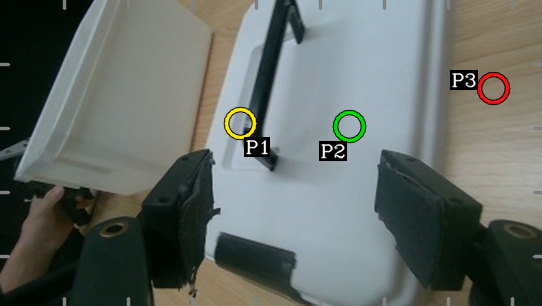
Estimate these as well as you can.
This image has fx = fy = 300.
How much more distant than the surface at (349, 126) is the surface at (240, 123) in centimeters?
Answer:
That's about 8.2 centimetres.
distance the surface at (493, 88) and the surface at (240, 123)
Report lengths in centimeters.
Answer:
Close to 16.5 centimetres.
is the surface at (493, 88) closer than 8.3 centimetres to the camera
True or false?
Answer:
False.
